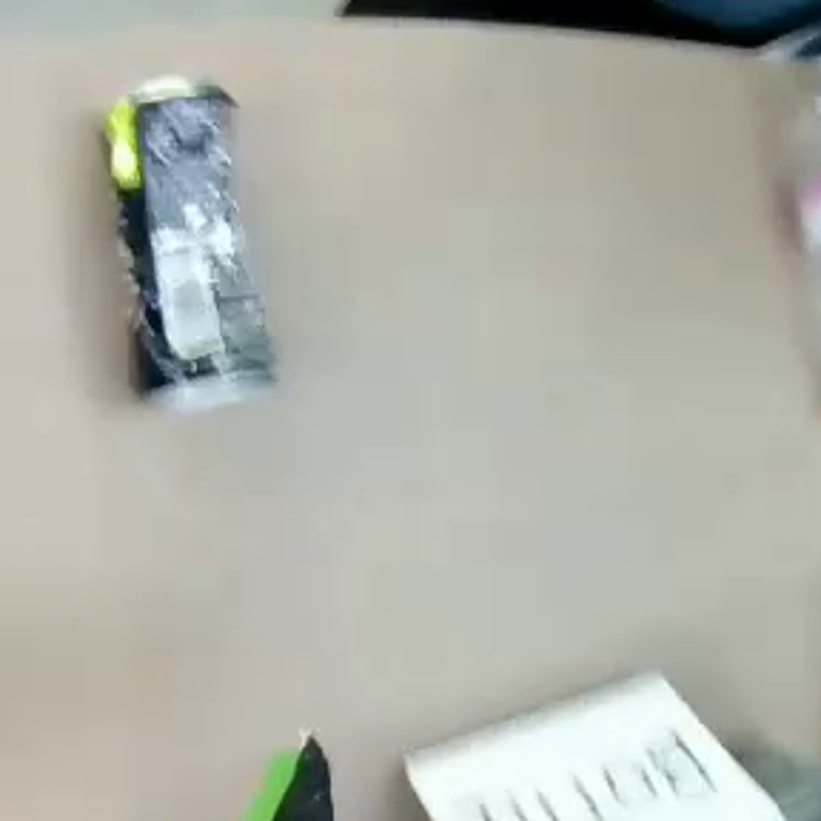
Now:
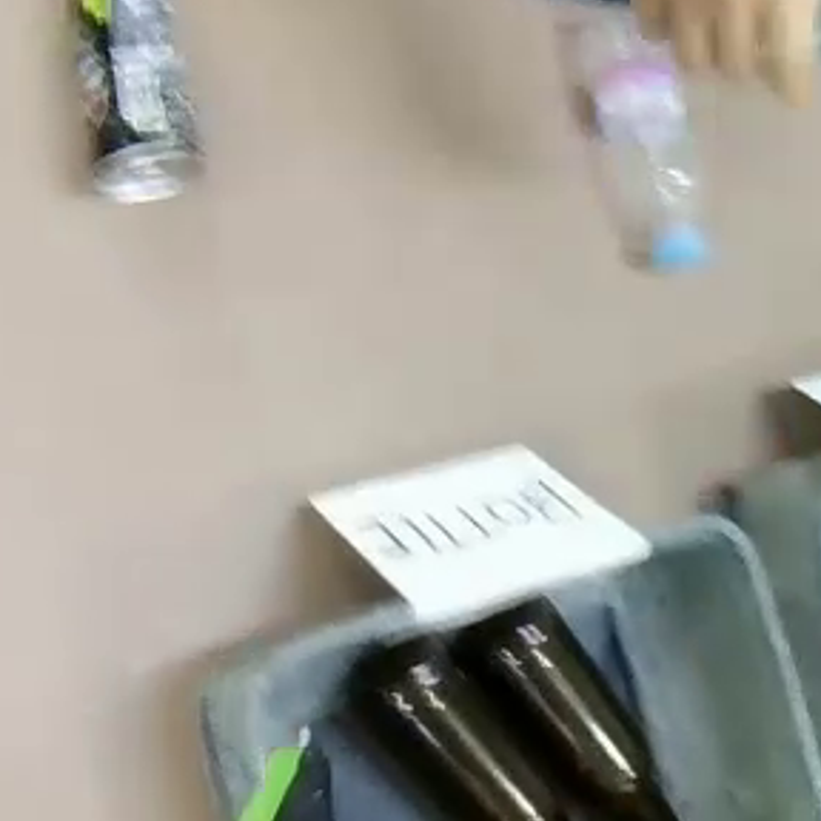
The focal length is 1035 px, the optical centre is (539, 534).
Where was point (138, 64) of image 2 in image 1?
[185, 254]
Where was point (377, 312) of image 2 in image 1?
[501, 514]
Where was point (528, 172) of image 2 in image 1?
[699, 307]
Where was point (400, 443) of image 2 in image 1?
[520, 670]
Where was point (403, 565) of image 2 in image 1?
out of view
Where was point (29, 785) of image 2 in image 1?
out of view
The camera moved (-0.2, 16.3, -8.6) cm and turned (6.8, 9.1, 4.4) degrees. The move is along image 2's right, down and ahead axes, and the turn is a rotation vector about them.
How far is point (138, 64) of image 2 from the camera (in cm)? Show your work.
Same point in image 1: (185, 254)
Lens distortion: too large to triangulate
Estimated depth ≈ 40.8 cm
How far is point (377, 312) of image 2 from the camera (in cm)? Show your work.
Same point in image 1: (501, 514)
Lens distortion: small
Corrected for the turn = (501, 514) rotated by (-6.8, -9.1, -4.4) degrees = (337, 648)
Disparity in y = 648 - 312 = 336 px
Pixels from centre = 648 - 534 = 114 px
Depth = (focal length * move down - pixels from centre * move ahead) / disparity = (1035 * 16.3 - 114 * (-8.6)) / 336 = (16870.5 - (-980.4)) / 336 = 17850.9 / 336 = 53.1 cm
